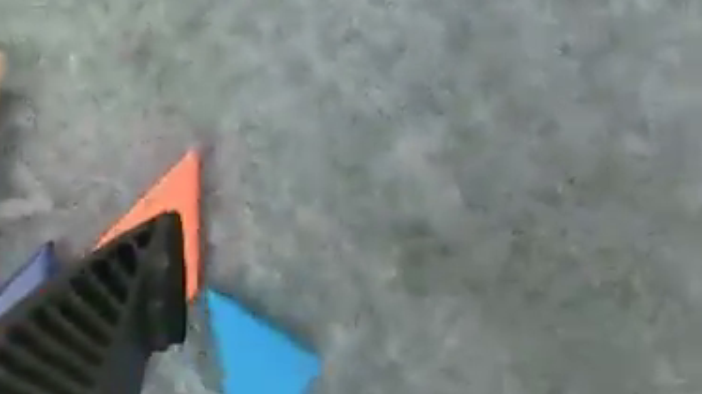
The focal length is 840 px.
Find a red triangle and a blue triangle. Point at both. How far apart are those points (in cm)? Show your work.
Red triangle: at (179, 192), depth ≈ 20.6 cm
Blue triangle: at (269, 372), depth ≈ 20.7 cm
Difference in the image plane ≈ 4.9 cm
Depth difference = 20.7 − 20.6 = 0.1 cm
Total distance = √(difference in the image plane² + depth difference²) = √(4.9² + 0.1²) = 4.9 cm
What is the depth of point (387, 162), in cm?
22.6
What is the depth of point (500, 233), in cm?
23.0
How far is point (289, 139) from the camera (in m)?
0.221
